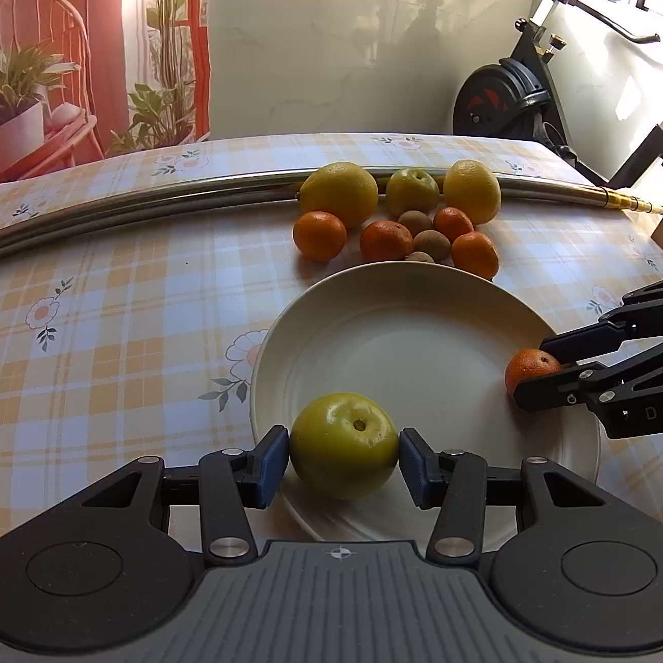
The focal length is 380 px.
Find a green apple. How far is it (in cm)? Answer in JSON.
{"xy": [344, 445], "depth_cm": 13.6}
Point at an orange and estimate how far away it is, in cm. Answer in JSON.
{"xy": [318, 233], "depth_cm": 25.9}
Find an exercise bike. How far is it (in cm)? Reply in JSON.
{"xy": [508, 99], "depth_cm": 98.8}
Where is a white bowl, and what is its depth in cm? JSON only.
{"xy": [423, 339], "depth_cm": 23.9}
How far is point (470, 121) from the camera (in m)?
1.19
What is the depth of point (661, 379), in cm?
10.9
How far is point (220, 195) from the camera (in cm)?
29.4
